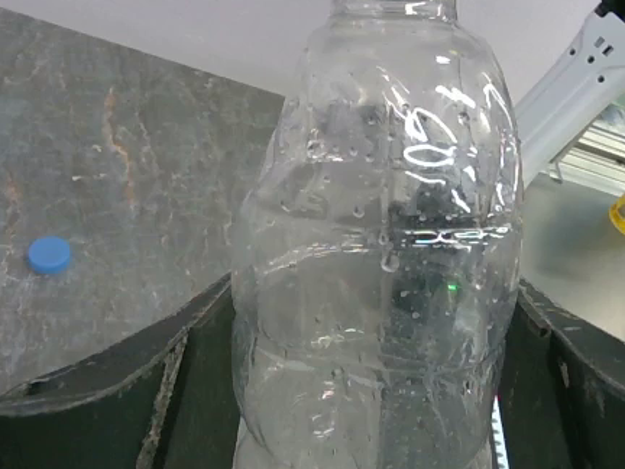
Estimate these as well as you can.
1. is pixel (83,313) closer than 40 inches to the camera
Yes
2. Which one's further back, pixel (576,282) or pixel (103,255)? Use a full sentence.
For pixel (576,282) versus pixel (103,255), the deeper object is pixel (576,282).
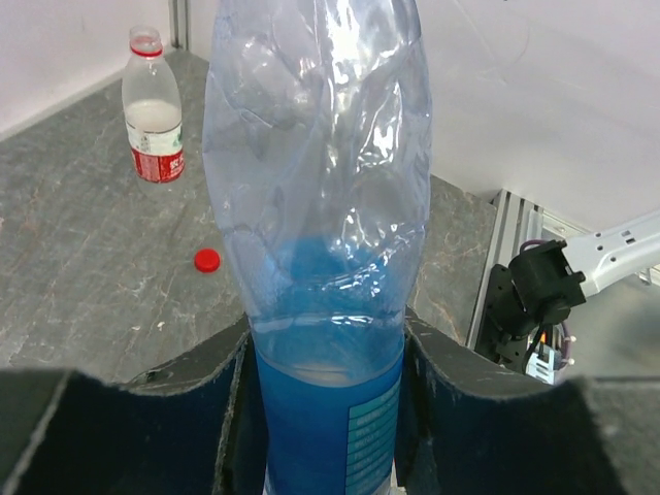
3. is pixel (399,465) closer than 7.5 inches to the camera
Yes
4. Which one's further back, pixel (238,180) or pixel (572,222)? Use a full sentence.
For pixel (238,180) versus pixel (572,222), the deeper object is pixel (572,222).
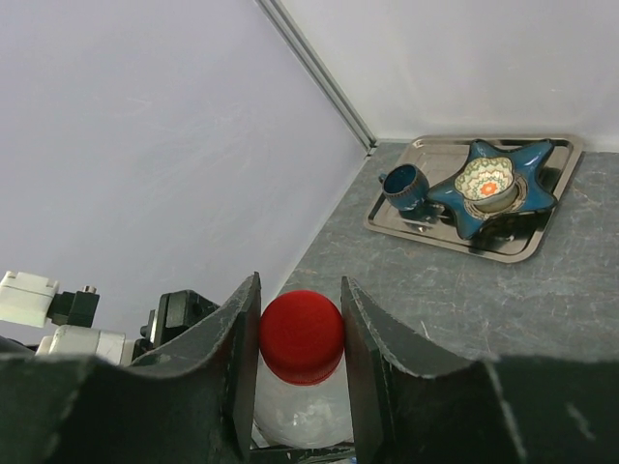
5. is pixel (61,154) closer than 10 inches to the camera
No
6. Which one's further back, pixel (566,15) or pixel (390,372)? Use a full sentence.
For pixel (566,15) versus pixel (390,372), the deeper object is pixel (566,15).
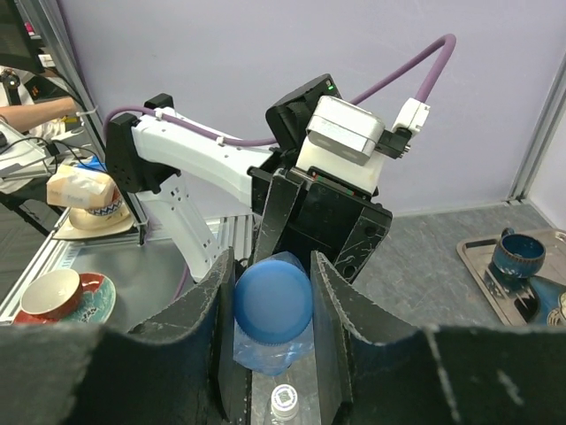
7. is pixel (138,159) closer than 38 inches to the camera
Yes
8. Which one's further back, pixel (19,29) or pixel (560,267)? Use a full sentence.
For pixel (19,29) versus pixel (560,267), the deeper object is pixel (560,267).
